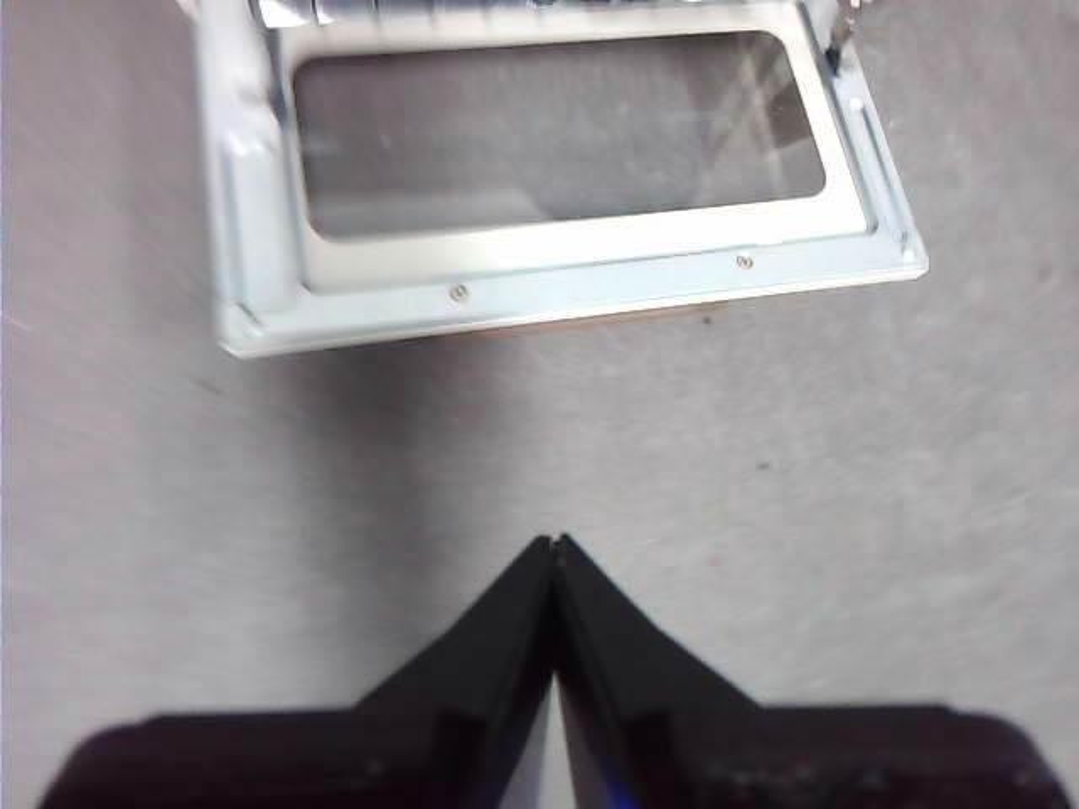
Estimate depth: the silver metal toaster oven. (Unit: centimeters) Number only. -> 33.4
